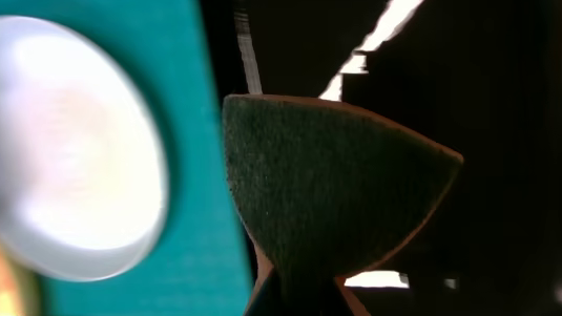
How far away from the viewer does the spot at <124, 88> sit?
Its depth is about 0.230 m.
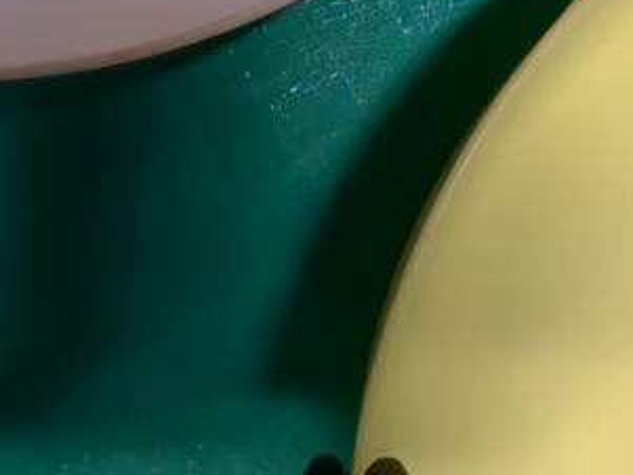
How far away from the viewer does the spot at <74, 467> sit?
Its depth is about 0.111 m.
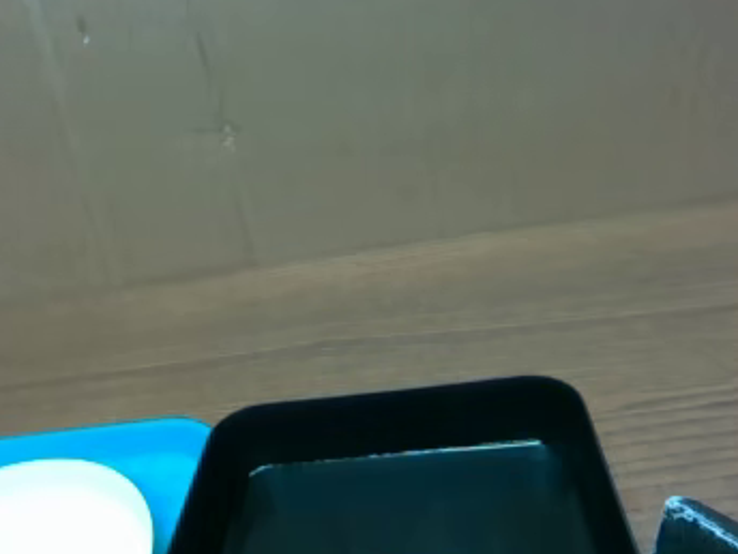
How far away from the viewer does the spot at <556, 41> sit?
Its depth is about 0.553 m.
